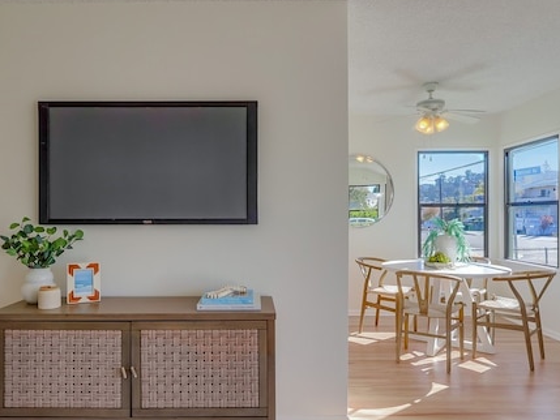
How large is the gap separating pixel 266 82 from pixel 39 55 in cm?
130

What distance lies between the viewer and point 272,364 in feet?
6.30

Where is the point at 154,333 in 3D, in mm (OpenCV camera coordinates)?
(-593, 582, 1912)

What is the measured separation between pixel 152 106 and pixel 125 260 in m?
0.88

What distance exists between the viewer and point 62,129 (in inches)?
88.9

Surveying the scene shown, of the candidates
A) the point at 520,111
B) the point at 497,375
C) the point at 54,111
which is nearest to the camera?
the point at 54,111

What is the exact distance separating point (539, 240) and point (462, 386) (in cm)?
234

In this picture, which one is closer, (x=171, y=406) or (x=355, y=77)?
(x=171, y=406)

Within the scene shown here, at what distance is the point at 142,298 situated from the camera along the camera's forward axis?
2.27 meters

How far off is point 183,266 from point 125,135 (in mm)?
809

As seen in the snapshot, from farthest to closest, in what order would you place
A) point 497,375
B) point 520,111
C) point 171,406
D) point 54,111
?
point 520,111 > point 497,375 > point 54,111 > point 171,406

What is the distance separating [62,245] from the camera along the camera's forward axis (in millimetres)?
2124

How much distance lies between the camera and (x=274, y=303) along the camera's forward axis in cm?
237

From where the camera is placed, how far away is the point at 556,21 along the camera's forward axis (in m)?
2.82

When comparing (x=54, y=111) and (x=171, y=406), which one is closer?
(x=171, y=406)

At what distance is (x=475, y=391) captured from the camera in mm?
2879

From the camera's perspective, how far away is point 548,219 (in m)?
4.44

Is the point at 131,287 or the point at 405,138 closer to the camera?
the point at 131,287

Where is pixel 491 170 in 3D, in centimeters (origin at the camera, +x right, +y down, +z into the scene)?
(249, -47, 516)

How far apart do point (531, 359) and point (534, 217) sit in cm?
186

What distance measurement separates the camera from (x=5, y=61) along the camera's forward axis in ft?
7.48

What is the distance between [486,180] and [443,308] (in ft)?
7.59

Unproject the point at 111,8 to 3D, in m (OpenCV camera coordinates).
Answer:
(-0.96, -1.15, 2.34)
